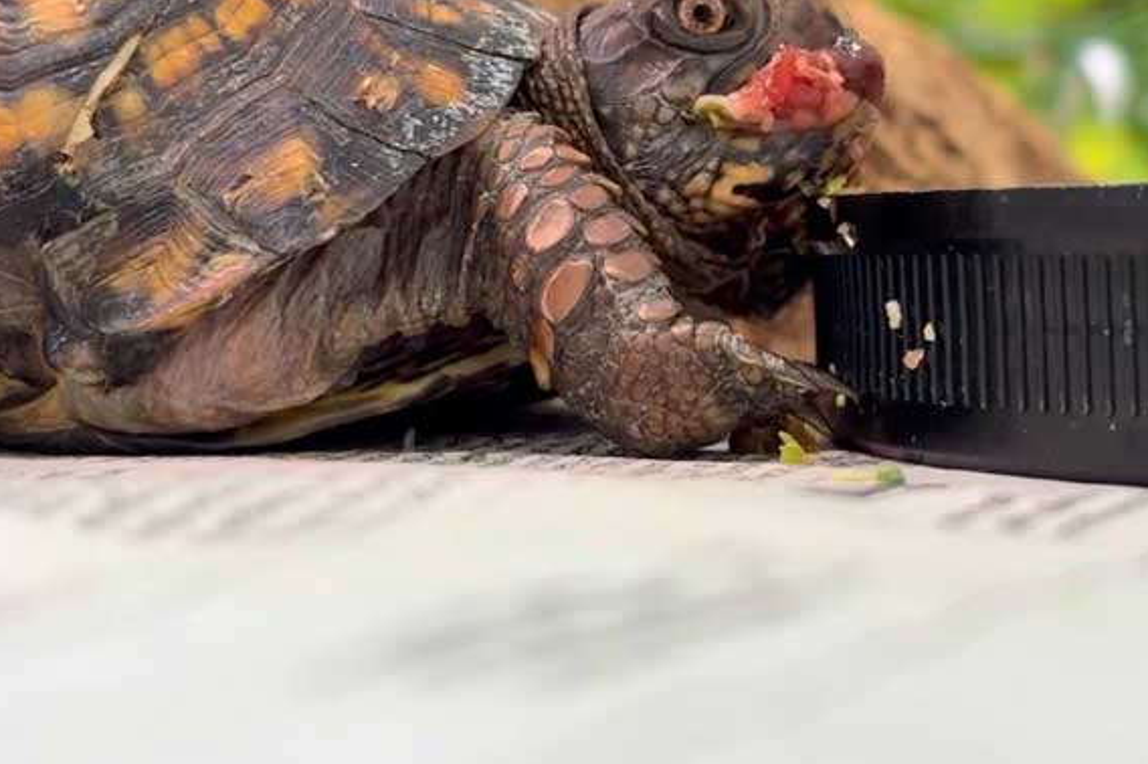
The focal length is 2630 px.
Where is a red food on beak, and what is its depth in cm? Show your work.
Pixel: (801, 89)
Edges: (704, 110), (882, 69)
Size in the image = sqrt((882 - 704)^2 + (110 - 69)^2) = 183 px
Actual size: about 1.3 cm
Depth = focal length * actual size / size in the image = 2630 * 1.3 / 183 = 18.7 cm
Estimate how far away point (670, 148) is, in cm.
19.1
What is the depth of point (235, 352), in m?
0.18
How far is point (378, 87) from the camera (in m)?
0.18
